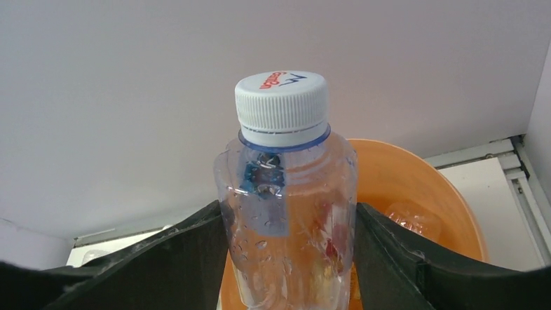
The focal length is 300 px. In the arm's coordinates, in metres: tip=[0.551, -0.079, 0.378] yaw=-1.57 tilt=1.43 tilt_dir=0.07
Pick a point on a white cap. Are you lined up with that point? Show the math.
White cap: at (282, 109)
Where the gripper would land if lowered vertically: (289, 204)
Error right in the image ≈ 0.029 m, after correcting for the viewing angle (in raw pixels, the point is left of the landing spot)
Error up in the image ≈ 0.002 m
Image right, in the arm's axes = (cos(yaw), sin(yaw)) = (cos(-1.57), sin(-1.57)) = (0.001, -1.000)
Image up, in the arm's axes = (-sin(yaw), cos(yaw)) = (1.000, 0.001)
Move = error right × image right + error up × image up = 0.029 × (0.001, -1.000) + 0.002 × (1.000, 0.001) = (0.002, -0.029) m
Target = tip + move = (0.551, -0.079) + (0.002, -0.029) = (0.553, -0.108) m
Distance to move = √(0.002² + (-0.029)²) = 0.029 m
Lined up (within 0.02 m)? 0.029 ≥ 0.02, so no
